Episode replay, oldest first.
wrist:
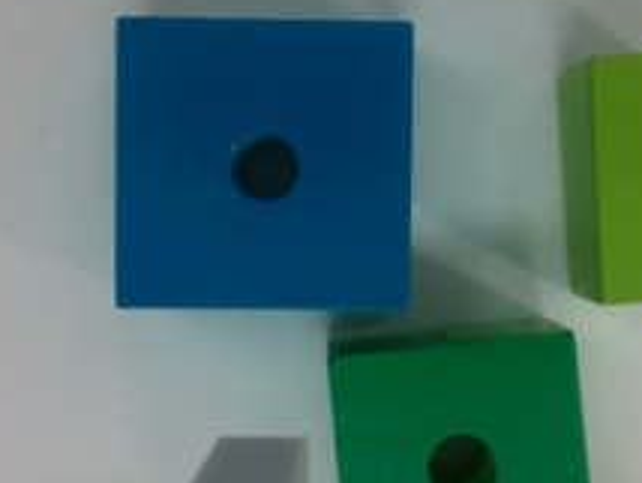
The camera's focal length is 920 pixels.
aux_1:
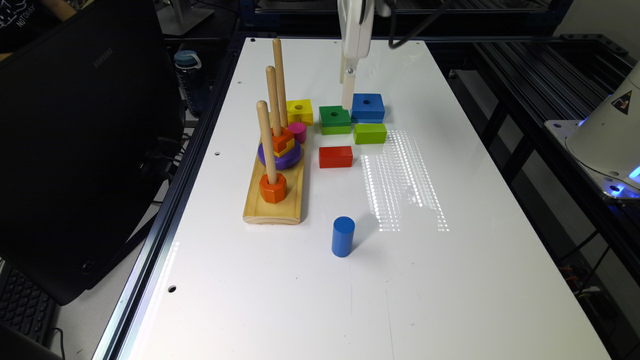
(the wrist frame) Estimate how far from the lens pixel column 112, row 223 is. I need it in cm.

24.8

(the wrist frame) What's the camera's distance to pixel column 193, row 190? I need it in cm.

21.8

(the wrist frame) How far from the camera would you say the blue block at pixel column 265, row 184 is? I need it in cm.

23.3

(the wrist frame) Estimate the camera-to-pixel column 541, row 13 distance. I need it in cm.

24.3

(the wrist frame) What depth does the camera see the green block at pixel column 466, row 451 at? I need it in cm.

24.8

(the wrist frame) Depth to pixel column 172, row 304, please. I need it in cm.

22.0

